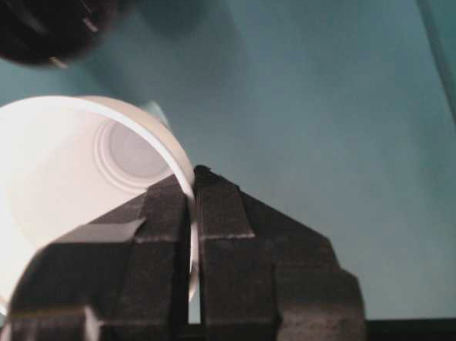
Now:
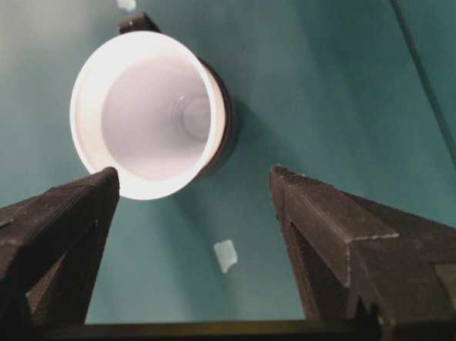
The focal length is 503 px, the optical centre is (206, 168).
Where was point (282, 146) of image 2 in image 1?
out of view
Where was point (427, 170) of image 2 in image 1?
[373, 1]
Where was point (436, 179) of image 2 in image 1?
[383, 10]
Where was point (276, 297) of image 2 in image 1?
[215, 160]
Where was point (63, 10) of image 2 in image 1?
out of view
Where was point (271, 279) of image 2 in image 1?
[208, 143]
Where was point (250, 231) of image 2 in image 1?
[177, 95]
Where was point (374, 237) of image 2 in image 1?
on the gripper
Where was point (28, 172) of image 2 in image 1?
out of view
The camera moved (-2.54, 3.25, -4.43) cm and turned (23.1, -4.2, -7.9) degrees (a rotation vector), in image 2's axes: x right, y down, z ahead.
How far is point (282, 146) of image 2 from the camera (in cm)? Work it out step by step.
In image 1: out of view, so can't triangulate
Estimated depth ≈ 32.3 cm
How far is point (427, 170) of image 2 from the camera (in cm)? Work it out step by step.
In image 1: (373, 1)
Lens distortion: small
With the camera's turn undone = (373, 1) rotated by (-23.1, 4.2, 7.9) degrees = (415, 234)
Disparity in y = 234 - 170 = 64 px
Pixels from centre = 234 - 168 = 66 px
Depth = (focal length × move down - pixels from centre × move ahead) / disparity = (503 × 3.25 - 66 × (-4.43)) / 64 = (1634.75 - (-292.38)) / 64 = 1927.13 / 64 = 30.1 cm
